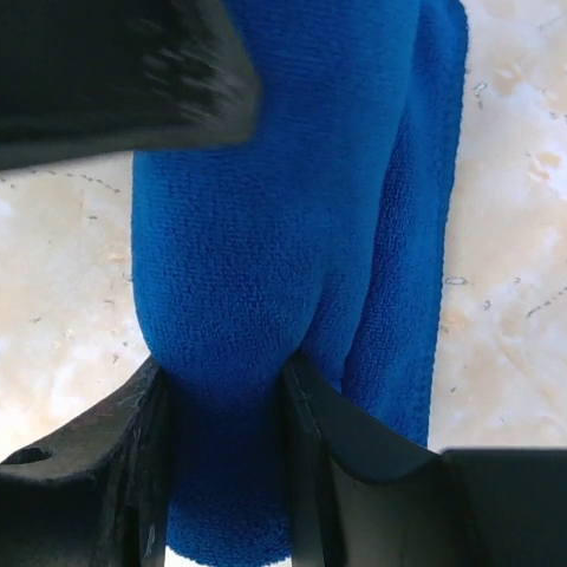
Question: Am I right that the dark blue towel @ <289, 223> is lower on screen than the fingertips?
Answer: no

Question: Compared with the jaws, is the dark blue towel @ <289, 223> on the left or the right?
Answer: right

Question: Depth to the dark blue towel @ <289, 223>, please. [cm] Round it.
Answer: 11

